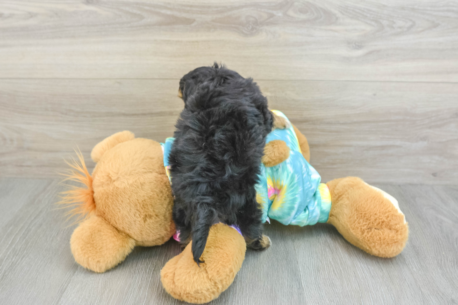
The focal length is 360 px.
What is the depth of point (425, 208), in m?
0.599
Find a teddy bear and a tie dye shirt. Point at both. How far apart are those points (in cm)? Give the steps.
Teddy bear: at (149, 205), depth ≈ 45.5 cm
Tie dye shirt: at (285, 184), depth ≈ 46.8 cm
Gap across the image ≈ 17.5 cm
Depth gap = 46.8 - 45.5 = 1.3 cm
Total distance = √(gap across the image² + depth gap²) = √(17.5² + 1.3²) = 17.5 cm
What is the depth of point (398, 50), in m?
0.568
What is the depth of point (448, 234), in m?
0.537
